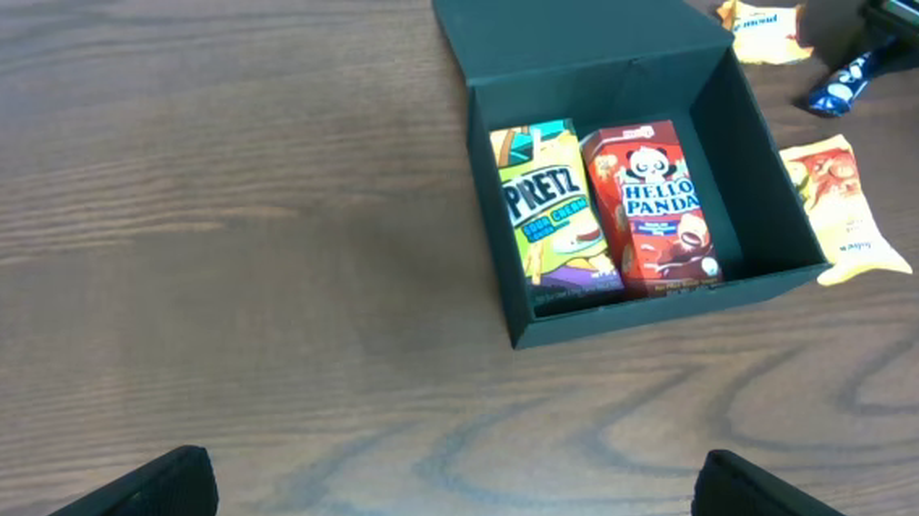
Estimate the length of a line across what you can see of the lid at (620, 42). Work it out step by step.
Real size ≈ 20.8 cm
Endpoints: (450, 42), (730, 42)
Apparent size = 730 - 450 = 280 px
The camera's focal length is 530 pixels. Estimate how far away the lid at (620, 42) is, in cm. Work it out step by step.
Depth = focal length · real size / apparent size = 530 · 20.8 / 280 = 39.4 cm
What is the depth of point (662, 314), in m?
0.371
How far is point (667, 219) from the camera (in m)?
0.370
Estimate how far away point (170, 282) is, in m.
0.414
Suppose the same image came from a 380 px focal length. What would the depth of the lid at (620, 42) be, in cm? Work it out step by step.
Depth = focal length · real size / apparent size = 380 · 20.8 / 280 = 28.2 cm
